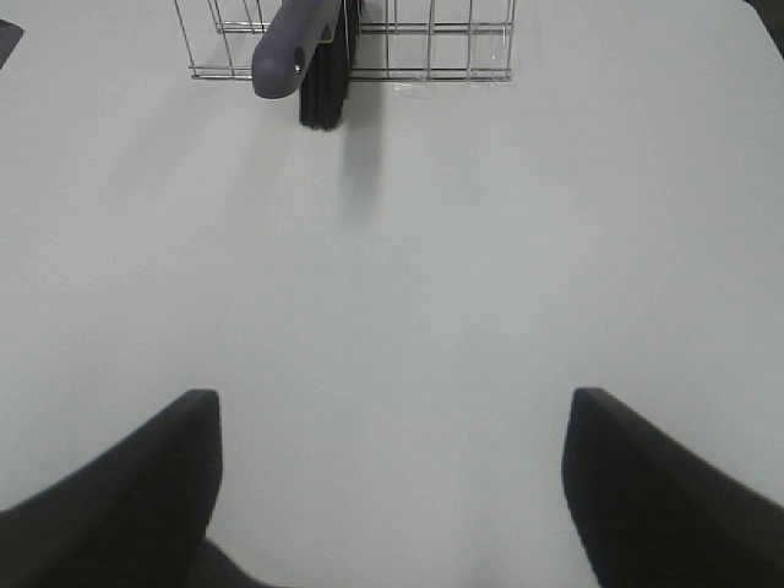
Prompt: Compute the distance along the gripper's forward axis from the finger tips to the brush handle at (303, 23).
1. 31.8 cm
2. 58.0 cm
3. 17.4 cm
4. 106.0 cm
Response: 1

Prompt: The brush handle at (303, 23), relative to the gripper: left side or right side?
1. right
2. left
Response: 2

Prompt: Determine the vertical component, in the gripper camera image, of the brush handle at (303, 23)'s offset from the gripper's pointing line.
1. down 8.0 cm
2. up 8.0 cm
Response: 2

